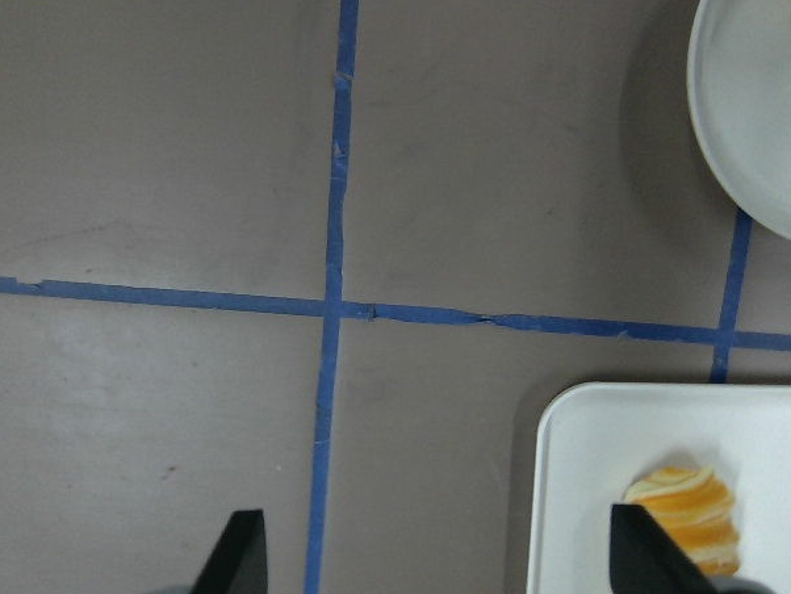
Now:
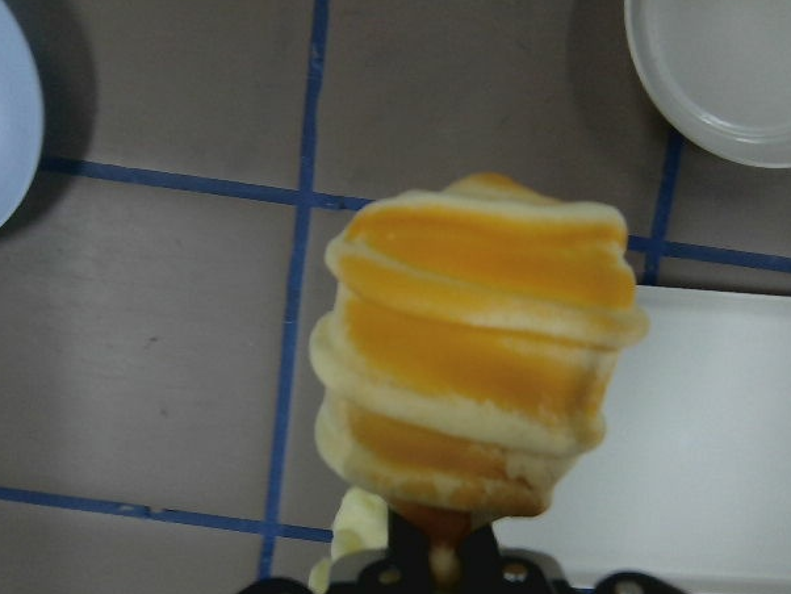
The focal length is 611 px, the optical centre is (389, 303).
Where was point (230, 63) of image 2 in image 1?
[242, 167]
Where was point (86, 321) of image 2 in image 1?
[98, 454]
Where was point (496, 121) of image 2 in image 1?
[541, 213]
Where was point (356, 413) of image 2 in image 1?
moved
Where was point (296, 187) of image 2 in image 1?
[322, 297]
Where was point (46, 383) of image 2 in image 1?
[59, 522]
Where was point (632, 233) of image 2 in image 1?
[699, 324]
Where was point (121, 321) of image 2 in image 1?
[137, 452]
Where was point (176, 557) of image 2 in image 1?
out of view
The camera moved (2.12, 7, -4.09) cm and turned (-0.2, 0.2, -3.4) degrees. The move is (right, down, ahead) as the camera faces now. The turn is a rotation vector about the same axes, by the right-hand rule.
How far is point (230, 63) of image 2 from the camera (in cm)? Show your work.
Same point in image 1: (242, 167)
Lens distortion: small
Without the rotation = (242, 167) rotated by (0.2, -0.2, 3.4) degrees = (248, 156)
Shift in y = 156 - 63 = 93 px
Pixels from centre = 156 - 303 = -147 px
Depth = (focal length * move down - pixels from centre * move ahead) / shift = (611 * 7 - (-147) * (-4.09)) / 93 = (4277 - 601.23) / 93 = 3675.77 / 93 = 39.5 cm
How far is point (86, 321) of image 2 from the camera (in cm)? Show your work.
Same point in image 1: (98, 454)
Lens distortion: small
Without the rotation = (98, 454) rotated by (0.2, -0.2, 3.4) degrees = (87, 434)
Shift in y = 434 - 321 = 113 px
Pixels from centre = 434 - 303 = 131 px
Depth = (focal length * move down - pixels from centre * move ahead) / shift = (611 * 7 - 131 * (-4.09)) / 113 = (4277 - (-535.79)) / 113 = 4812.79 / 113 = 42.6 cm
